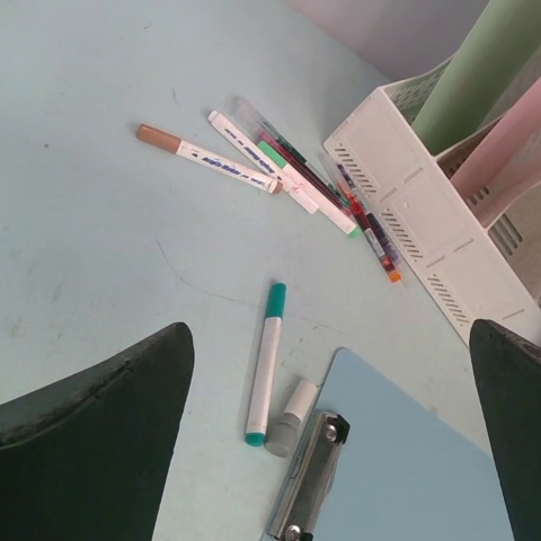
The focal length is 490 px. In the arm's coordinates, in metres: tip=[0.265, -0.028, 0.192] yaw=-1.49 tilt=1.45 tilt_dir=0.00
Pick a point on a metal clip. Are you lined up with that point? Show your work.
Metal clip: pixel (306, 489)
Spot straight below the gripper: (145, 440)
Offset right in the image ≈ 0.109 m
Offset up in the image ≈ -0.019 m
Image right, in the arm's axes = (cos(yaw), sin(yaw)) = (cos(-1.49), sin(-1.49)) = (0.081, -0.997)
Image up, in the arm's axes = (-sin(yaw), cos(yaw)) = (0.997, 0.081)
Move = offset right · image right + offset up · image up = 0.109 · (0.081, -0.997) + (-0.019) · (0.997, 0.081) = (-0.010, -0.110) m
Target = tip + move = (0.265, -0.028) + (-0.010, -0.110) = (0.255, -0.138) m
Distance to move = √((-0.010)² + (-0.110)²) = 0.110 m
Lined up (within 0.02 m)? 0.110 ≥ 0.02, so no
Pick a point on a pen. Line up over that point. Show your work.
Pen: pixel (150, 134)
Spot straight below the gripper: (145, 440)
Offset right in the image ≈ -0.043 m
Offset up in the image ≈ 0.217 m
Image right, in the arm's axes = (cos(yaw), sin(yaw)) = (cos(-1.49), sin(-1.49)) = (0.081, -0.997)
Image up, in the arm's axes = (-sin(yaw), cos(yaw)) = (0.997, 0.081)
Move = offset right · image right + offset up · image up = -0.043 · (0.081, -0.997) + 0.217 · (0.997, 0.081) = (0.213, 0.060) m
Target = tip + move = (0.265, -0.028) + (0.213, 0.060) = (0.478, 0.032) m
Distance to move = √(0.213² + 0.060²) = 0.221 m
Lined up before the move (within 0.02 m)? 0.221 ≥ 0.02, so no
